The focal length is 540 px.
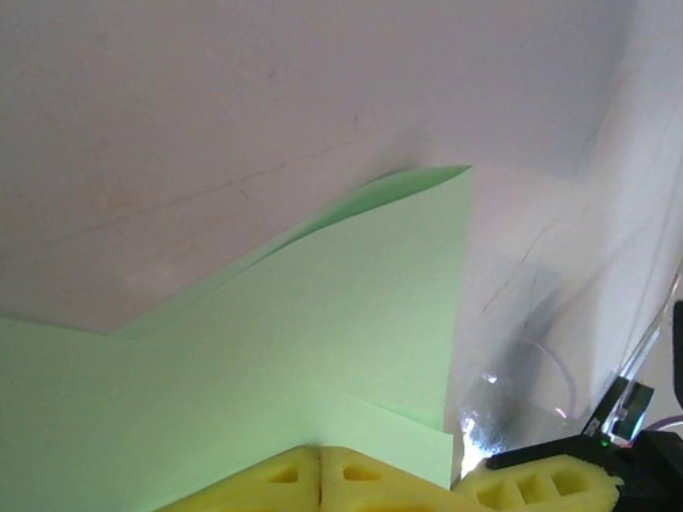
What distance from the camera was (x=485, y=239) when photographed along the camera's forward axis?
0.404 ft

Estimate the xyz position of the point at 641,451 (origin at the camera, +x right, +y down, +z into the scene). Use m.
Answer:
(0.099, 0.064, 0.177)

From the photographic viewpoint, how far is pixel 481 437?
0.18 m

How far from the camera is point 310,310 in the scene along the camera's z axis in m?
0.08

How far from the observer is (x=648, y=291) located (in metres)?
0.42

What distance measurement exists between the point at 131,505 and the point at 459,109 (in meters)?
0.08

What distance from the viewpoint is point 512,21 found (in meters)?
0.10

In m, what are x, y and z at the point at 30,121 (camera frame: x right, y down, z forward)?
(-0.024, -0.011, 0.041)

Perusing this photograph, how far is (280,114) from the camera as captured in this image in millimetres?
61

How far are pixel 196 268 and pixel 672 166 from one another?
31.8 cm

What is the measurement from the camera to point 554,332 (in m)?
0.21

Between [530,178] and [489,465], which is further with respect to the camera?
[489,465]

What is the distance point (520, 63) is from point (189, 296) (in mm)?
82

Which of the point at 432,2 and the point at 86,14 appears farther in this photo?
the point at 432,2

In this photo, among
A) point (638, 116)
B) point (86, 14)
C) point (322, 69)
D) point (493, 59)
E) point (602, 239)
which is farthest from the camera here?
point (602, 239)

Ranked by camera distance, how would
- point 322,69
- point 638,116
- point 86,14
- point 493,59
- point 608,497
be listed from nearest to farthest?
point 86,14
point 322,69
point 493,59
point 608,497
point 638,116

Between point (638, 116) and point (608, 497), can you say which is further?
point (638, 116)

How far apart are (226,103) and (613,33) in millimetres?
130

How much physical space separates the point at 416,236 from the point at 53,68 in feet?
0.22

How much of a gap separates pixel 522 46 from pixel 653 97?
0.13 meters

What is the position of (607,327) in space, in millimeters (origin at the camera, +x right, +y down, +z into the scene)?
(158, 43, 323)

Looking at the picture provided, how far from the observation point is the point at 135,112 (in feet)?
0.15

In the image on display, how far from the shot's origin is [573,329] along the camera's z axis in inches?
9.57
